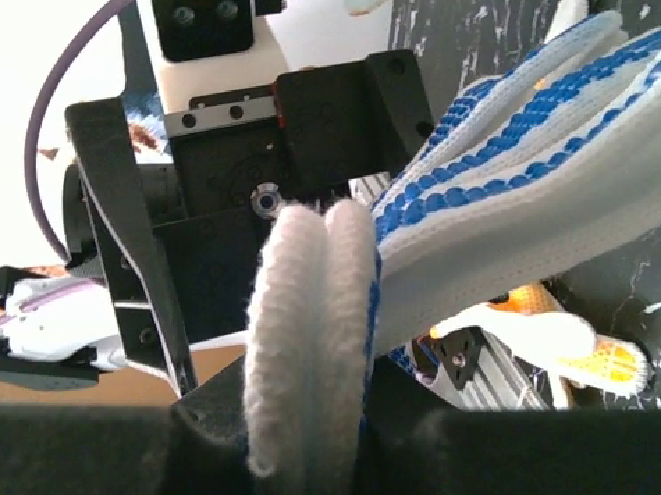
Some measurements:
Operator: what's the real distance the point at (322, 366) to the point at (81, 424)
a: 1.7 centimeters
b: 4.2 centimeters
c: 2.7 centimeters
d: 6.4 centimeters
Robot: b: 4.2 centimeters
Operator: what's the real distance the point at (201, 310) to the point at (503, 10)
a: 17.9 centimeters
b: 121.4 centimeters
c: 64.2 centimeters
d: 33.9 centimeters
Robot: d: 33.9 centimeters
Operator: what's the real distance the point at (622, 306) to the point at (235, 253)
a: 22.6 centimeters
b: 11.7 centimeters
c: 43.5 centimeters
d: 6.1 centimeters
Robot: a: 22.6 centimeters
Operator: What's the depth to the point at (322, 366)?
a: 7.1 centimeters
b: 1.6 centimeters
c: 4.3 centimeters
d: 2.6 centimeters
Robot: a: 7.1 centimeters
